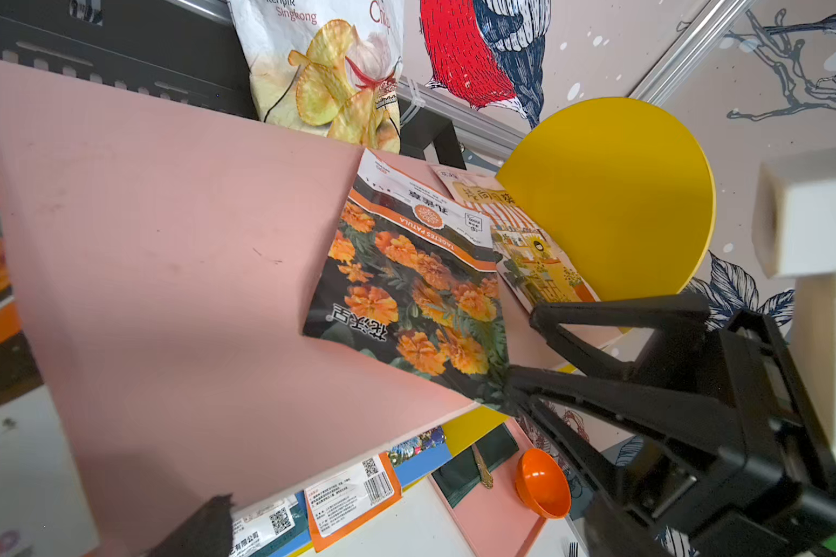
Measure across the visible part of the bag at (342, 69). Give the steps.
Real size ≈ 12.5 cm
Opposite edges: (249, 69), (401, 69)
Apparent size = 401 - 249 = 152 px
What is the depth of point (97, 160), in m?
0.147
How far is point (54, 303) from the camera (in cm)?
10.9
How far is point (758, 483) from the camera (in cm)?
11.3
